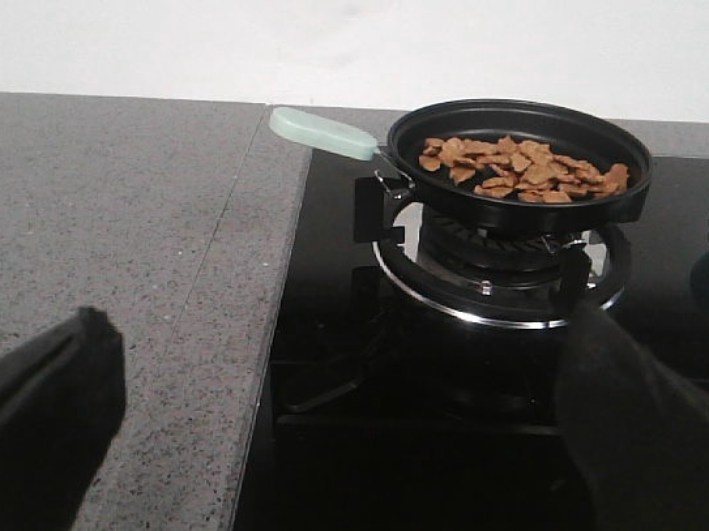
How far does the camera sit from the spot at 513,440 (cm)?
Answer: 32.7
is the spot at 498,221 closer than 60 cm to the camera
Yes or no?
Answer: Yes
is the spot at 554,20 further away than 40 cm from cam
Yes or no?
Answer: Yes
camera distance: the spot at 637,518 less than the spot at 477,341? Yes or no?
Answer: Yes
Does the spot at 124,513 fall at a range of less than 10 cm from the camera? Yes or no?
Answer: No
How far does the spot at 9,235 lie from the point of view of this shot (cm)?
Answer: 46.6
